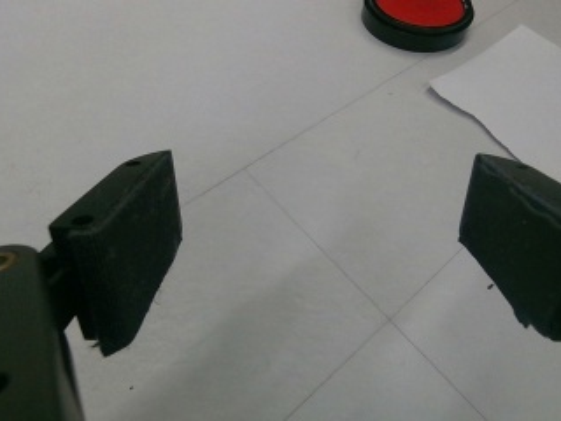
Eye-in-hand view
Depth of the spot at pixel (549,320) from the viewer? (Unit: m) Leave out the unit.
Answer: 0.073
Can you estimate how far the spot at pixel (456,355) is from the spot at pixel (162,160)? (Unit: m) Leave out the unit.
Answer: 0.121
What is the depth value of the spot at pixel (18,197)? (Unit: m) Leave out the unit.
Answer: 0.170
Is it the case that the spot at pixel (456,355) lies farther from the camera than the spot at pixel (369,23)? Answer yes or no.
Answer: no
